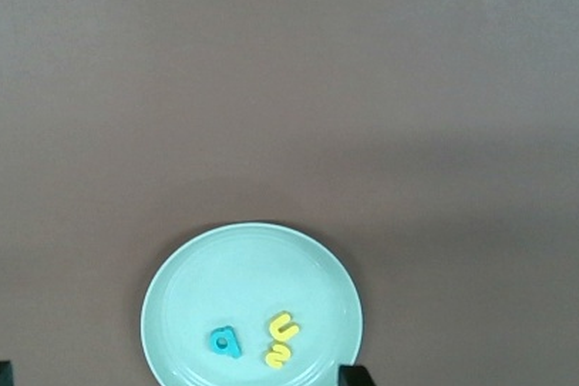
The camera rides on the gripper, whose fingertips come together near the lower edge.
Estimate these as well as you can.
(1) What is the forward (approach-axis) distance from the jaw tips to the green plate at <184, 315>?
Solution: roughly 33.6 cm
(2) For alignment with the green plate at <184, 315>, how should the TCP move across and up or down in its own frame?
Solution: left: 1.6 cm, down: 10.9 cm
